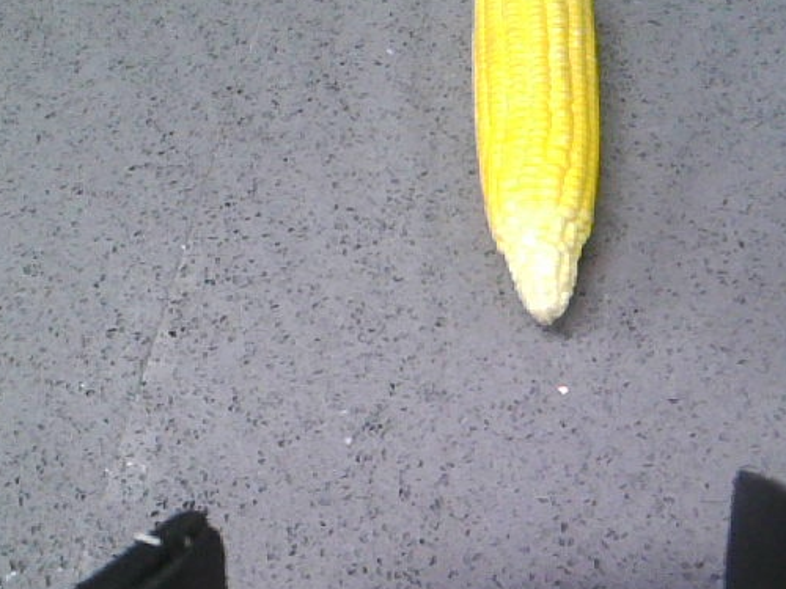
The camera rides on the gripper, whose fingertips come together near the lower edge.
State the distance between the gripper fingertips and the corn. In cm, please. 20.0
